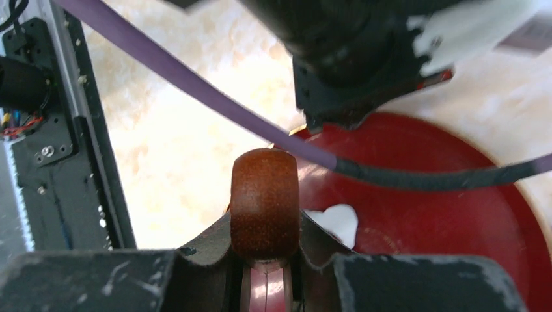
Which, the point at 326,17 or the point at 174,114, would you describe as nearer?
the point at 326,17

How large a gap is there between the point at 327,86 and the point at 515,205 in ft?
0.702

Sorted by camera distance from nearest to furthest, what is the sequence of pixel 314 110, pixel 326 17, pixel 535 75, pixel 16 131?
pixel 326 17 → pixel 314 110 → pixel 535 75 → pixel 16 131

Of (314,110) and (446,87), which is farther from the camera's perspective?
(446,87)

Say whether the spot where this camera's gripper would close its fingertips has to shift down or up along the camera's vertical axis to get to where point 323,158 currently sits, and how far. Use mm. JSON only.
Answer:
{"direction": "up", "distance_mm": 20}

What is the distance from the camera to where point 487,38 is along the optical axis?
0.146 m

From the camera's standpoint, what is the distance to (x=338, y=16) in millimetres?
131

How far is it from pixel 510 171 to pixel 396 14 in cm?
10.7

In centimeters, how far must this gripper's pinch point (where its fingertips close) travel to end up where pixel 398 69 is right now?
10.8

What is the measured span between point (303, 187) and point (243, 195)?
0.230 meters

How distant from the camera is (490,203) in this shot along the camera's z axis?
0.261 metres

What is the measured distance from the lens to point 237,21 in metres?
0.324

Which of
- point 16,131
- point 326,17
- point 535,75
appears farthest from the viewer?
point 16,131

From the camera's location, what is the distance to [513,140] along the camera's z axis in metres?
0.260

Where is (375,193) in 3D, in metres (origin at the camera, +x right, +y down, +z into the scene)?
(0.100, 0.036, 0.283)

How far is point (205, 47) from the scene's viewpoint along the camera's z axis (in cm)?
33.3

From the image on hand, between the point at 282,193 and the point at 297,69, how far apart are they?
0.528 feet

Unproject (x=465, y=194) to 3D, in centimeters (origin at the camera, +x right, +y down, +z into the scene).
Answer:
(18.0, 3.5, 26.6)

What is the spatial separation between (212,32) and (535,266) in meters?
0.399

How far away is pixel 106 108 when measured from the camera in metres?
0.362

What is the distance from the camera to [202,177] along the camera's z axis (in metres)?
0.329

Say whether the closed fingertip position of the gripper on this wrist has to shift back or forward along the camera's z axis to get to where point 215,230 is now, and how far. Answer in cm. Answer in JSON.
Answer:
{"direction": "back", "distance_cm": 5.7}

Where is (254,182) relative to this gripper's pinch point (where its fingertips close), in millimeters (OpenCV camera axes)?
(-2, -14, -76)

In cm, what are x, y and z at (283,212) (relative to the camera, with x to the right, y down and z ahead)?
(0.2, 1.4, 7.4)

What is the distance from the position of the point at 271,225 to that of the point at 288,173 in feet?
0.047

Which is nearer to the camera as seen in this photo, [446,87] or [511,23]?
[511,23]

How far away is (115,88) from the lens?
36.0cm
